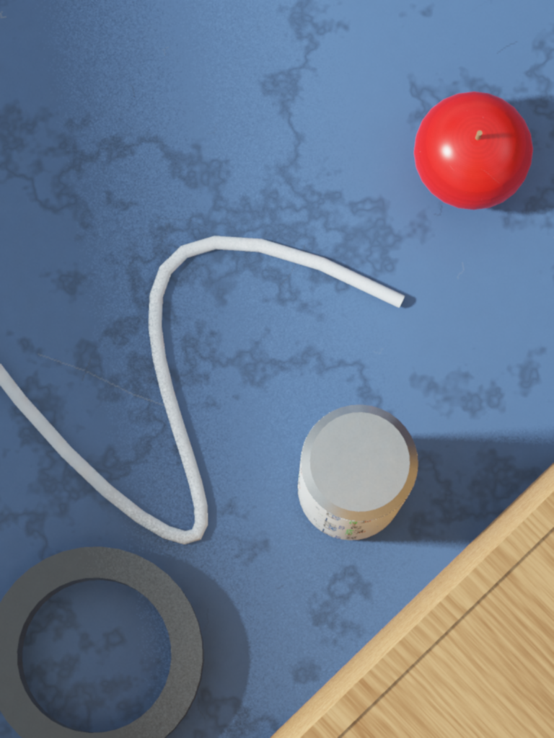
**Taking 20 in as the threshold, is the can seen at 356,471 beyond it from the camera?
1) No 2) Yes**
2) Yes

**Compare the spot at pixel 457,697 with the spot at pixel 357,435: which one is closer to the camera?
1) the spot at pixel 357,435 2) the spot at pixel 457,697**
2) the spot at pixel 457,697

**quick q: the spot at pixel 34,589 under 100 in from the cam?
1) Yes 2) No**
1) Yes

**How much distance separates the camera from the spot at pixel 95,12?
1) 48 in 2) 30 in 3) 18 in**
1) 48 in

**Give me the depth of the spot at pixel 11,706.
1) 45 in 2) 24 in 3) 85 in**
1) 45 in

